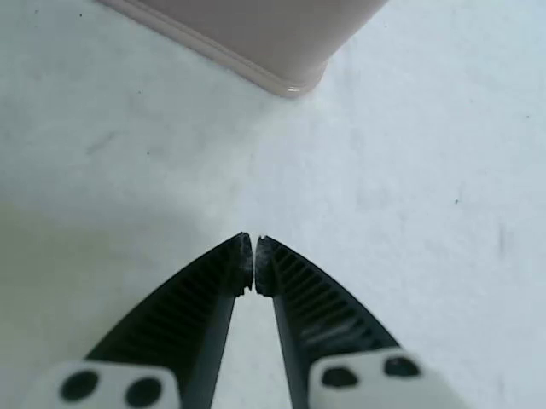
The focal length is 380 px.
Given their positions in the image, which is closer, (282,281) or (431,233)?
(282,281)

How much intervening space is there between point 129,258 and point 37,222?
0.03 metres

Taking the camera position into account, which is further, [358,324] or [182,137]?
[182,137]

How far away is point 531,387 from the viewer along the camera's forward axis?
19.4 centimetres

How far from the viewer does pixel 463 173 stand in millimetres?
207

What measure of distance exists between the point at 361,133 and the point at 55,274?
5.71 inches

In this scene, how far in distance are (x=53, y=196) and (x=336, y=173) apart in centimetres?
11.8

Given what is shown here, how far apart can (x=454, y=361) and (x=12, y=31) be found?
0.24 metres

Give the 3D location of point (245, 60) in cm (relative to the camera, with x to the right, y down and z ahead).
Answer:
(-1.7, -6.6, 17.6)

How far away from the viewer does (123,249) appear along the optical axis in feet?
0.48

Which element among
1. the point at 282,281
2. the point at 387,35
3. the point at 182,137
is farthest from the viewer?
the point at 387,35

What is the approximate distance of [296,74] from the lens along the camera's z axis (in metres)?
0.18

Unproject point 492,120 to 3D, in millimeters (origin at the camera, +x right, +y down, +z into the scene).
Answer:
(121, -49, 222)

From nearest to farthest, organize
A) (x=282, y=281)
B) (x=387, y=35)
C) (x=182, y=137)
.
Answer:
(x=282, y=281) → (x=182, y=137) → (x=387, y=35)

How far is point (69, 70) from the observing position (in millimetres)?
153

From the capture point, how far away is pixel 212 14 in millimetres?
162

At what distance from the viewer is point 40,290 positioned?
135 millimetres

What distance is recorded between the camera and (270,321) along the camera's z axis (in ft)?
0.52

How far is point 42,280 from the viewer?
0.446 feet

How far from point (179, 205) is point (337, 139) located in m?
0.08

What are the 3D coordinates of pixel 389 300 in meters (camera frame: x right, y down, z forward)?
(0.050, 0.044, 0.178)

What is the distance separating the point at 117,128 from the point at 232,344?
0.10m

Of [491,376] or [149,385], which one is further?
[491,376]
